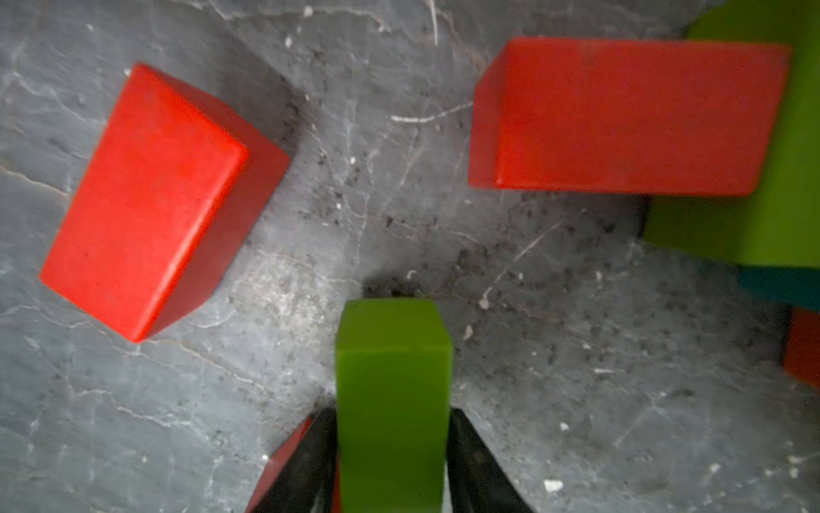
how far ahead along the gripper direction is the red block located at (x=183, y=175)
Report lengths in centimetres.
approximately 0.5cm
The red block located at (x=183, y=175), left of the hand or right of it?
left
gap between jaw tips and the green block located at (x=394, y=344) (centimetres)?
approximately 3.8cm
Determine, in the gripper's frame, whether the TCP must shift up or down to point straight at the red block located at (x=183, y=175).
up
